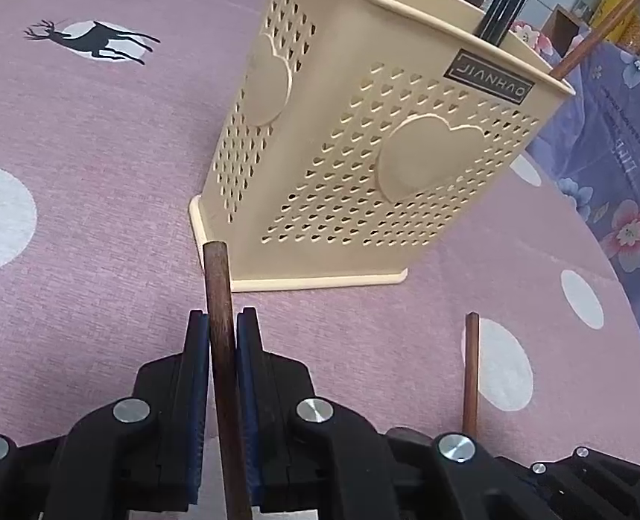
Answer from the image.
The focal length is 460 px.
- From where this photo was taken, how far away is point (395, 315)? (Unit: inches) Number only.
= 10.5
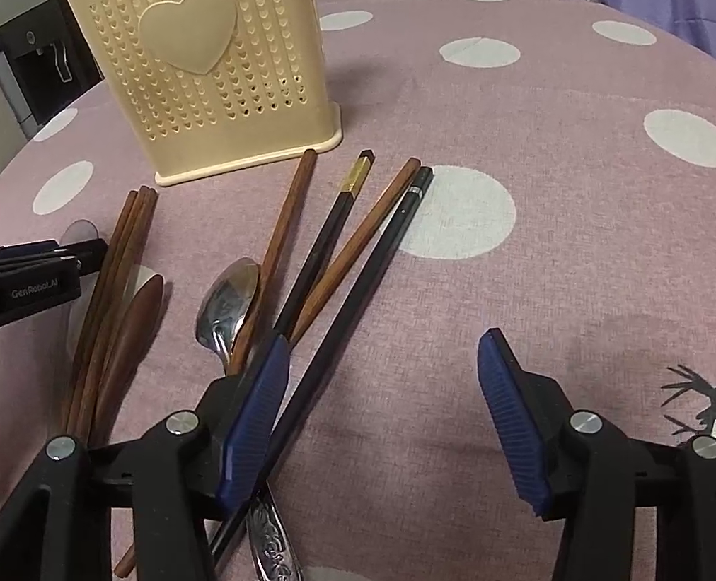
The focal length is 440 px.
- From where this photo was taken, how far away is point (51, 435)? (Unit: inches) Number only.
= 6.5
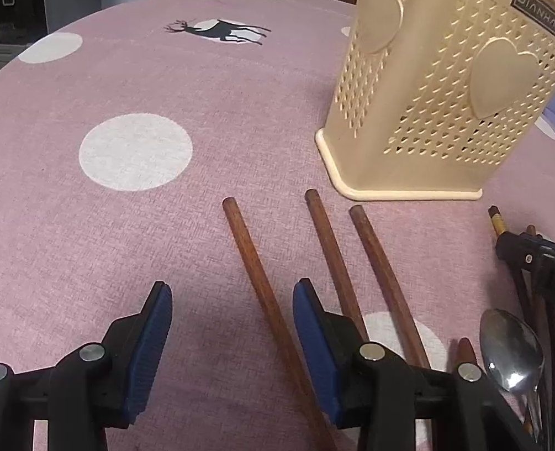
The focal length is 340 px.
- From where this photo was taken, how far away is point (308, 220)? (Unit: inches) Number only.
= 7.1
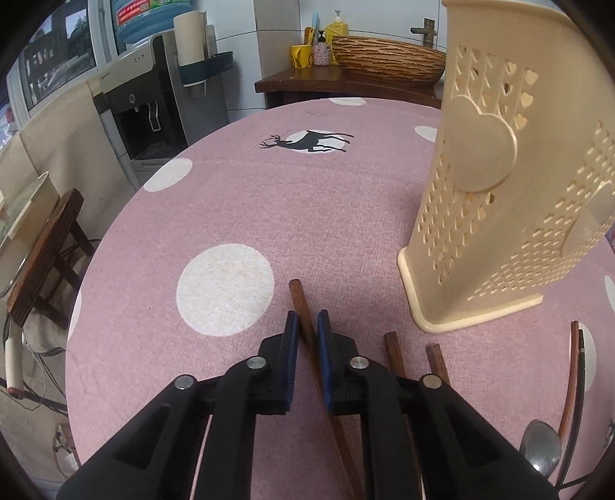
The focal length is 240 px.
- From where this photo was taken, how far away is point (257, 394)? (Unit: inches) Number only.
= 2.6
